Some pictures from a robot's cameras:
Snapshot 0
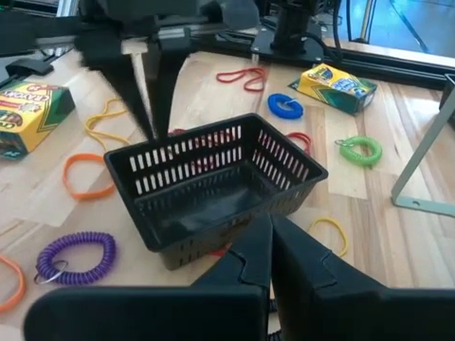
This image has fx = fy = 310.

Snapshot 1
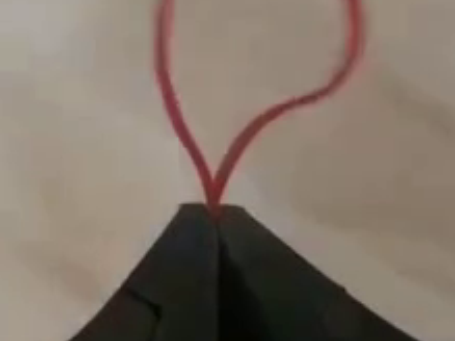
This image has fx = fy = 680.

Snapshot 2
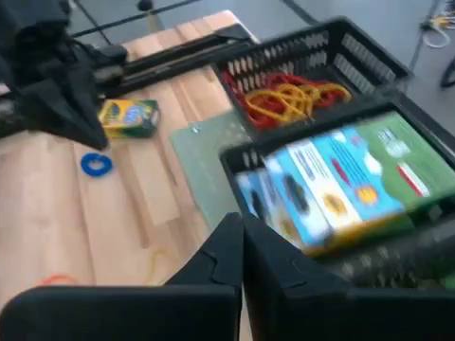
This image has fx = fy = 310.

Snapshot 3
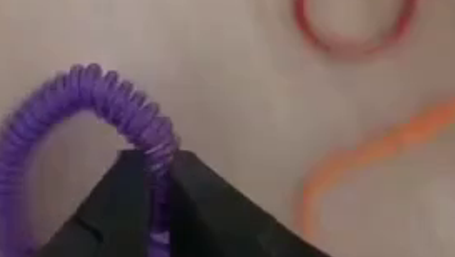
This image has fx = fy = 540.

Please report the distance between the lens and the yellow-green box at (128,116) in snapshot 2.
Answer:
approx. 0.538 m
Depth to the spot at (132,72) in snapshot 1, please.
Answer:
approx. 0.171 m
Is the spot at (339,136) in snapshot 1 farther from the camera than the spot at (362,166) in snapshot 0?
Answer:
no
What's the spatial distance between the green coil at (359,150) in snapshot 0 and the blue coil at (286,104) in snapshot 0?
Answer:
approx. 0.122 m
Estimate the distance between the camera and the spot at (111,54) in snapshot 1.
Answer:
approx. 0.172 m
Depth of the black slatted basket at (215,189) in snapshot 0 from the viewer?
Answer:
approx. 0.310 m
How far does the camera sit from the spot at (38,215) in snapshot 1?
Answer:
approx. 0.179 m
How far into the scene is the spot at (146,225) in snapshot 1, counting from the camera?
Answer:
approx. 0.172 m
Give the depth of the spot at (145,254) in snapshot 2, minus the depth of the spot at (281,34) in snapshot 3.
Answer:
0.277 m
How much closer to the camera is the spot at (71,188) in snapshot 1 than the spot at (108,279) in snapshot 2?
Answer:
0.219 m
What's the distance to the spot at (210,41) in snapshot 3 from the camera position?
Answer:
approx. 0.132 m
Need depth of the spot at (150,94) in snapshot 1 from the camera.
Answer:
approx. 0.170 m
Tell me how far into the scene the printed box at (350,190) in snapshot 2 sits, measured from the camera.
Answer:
approx. 0.207 m
